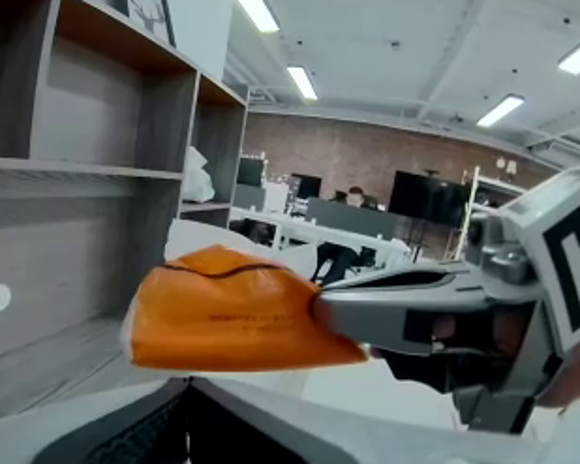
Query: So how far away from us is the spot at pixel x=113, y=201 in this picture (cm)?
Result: approx. 49.4 cm
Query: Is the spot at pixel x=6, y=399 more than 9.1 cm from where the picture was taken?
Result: yep
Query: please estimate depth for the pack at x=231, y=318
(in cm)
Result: approx. 15.9 cm
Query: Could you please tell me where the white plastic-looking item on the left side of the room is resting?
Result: It is resting on a shelf of the grey wooden shelving unit.
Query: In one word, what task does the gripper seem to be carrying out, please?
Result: Grasping
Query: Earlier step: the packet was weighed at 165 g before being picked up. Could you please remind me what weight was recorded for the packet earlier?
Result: 165 g
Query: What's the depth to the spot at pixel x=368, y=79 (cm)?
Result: approx. 410.0 cm
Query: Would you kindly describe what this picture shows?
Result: A gripper holds an orange packet beside a grey wooden shelving unit, with desks, monitors and a brick wall in an office behind.
